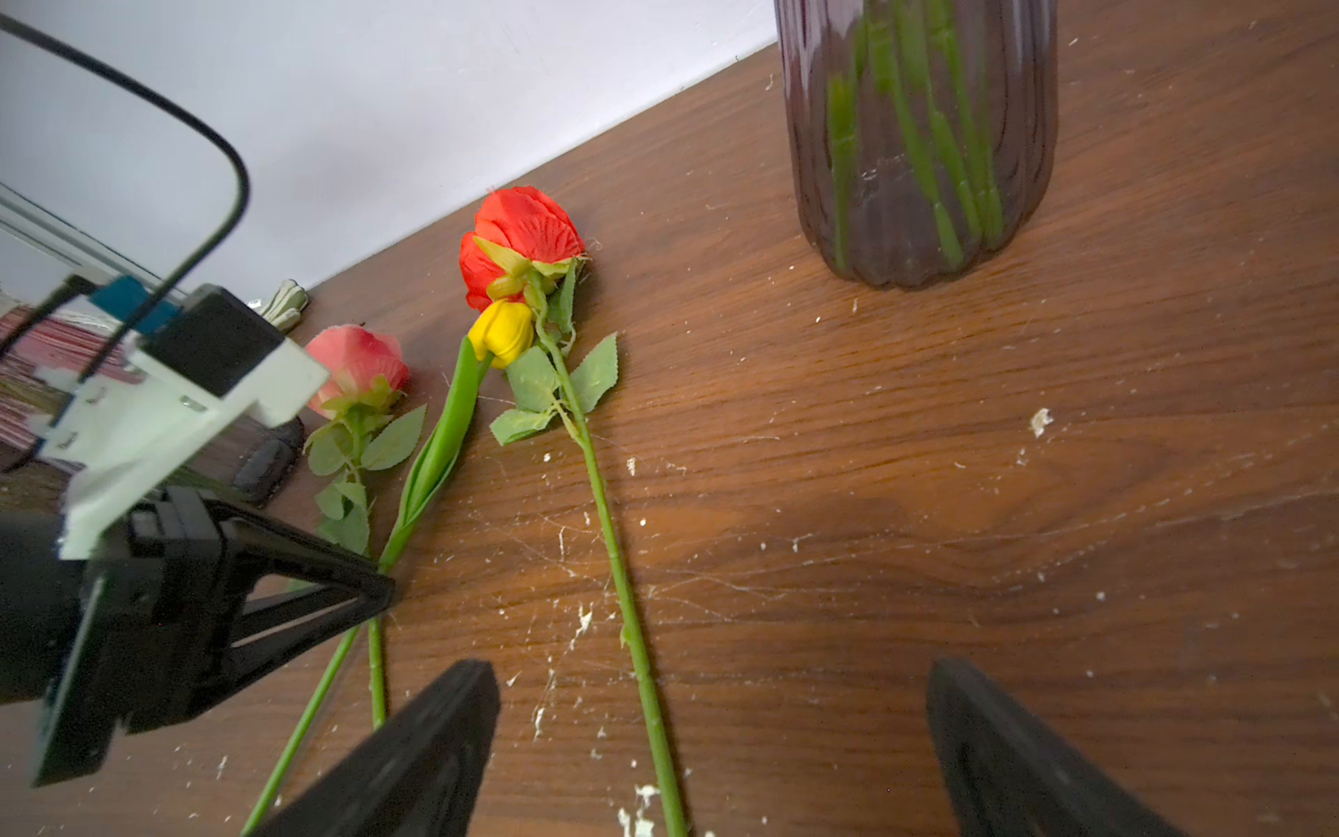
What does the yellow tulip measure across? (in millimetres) Approximately 45 millimeters
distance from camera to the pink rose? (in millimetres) Approximately 338 millimeters
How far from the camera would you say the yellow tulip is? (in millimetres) Approximately 304 millimeters
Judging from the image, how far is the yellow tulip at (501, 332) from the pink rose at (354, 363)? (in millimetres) Approximately 125 millimeters
